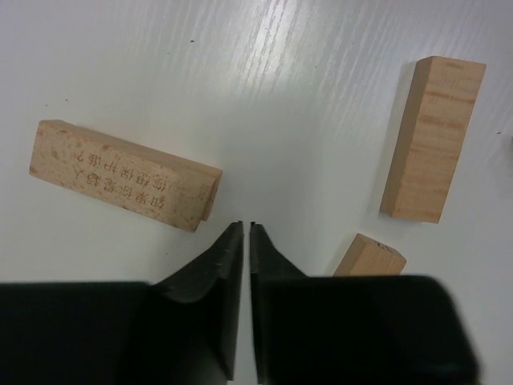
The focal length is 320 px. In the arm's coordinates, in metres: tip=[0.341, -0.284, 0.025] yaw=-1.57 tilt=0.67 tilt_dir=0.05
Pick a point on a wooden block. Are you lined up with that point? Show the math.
Wooden block: pixel (446, 83)
Spot straight below the gripper: (247, 221)
Error right in the picture ≈ 0.089 m
Error up in the picture ≈ 0.067 m
Picture right, in the arm's axes = (cos(yaw), sin(yaw)) = (cos(-1.57), sin(-1.57)) = (0.001, -1.000)
Picture up, in the arm's axes = (-sin(yaw), cos(yaw)) = (1.000, 0.001)
Move = error right * picture right + error up * picture up = 0.089 * (0.001, -1.000) + 0.067 * (1.000, 0.001) = (0.067, -0.089) m
Goal = tip + move = (0.341, -0.284) + (0.067, -0.089) = (0.408, -0.373) m
Length of the move = sqrt(0.067^2 + (-0.089)^2) = 0.111 m
Lined up (within 0.02 m)? 0.111 >= 0.02, so no
